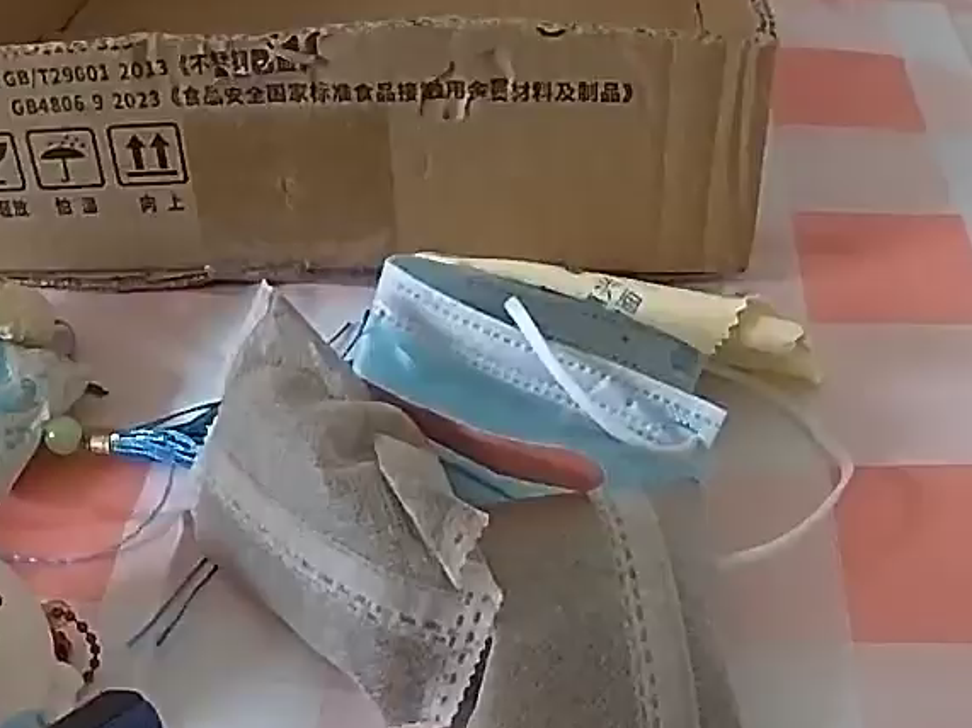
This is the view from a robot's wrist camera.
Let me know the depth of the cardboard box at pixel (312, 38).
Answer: approx. 30.2 cm
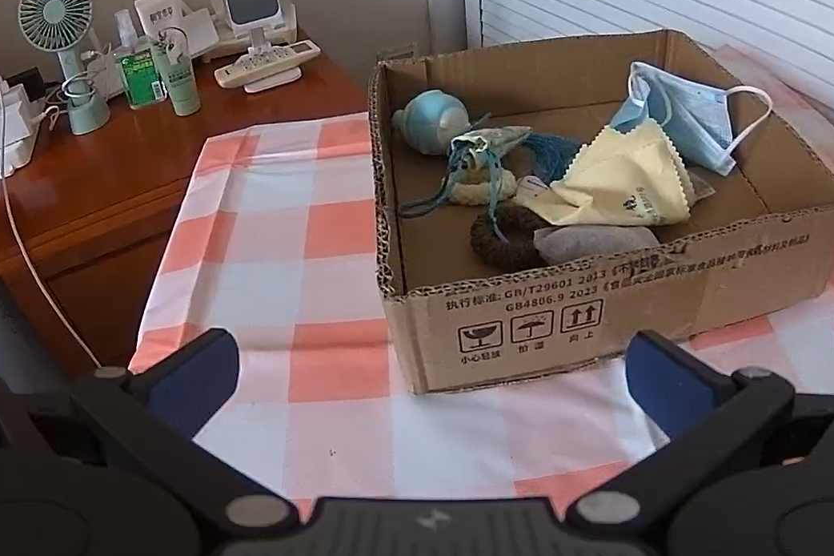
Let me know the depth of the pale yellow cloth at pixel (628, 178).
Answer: approx. 35.4 cm
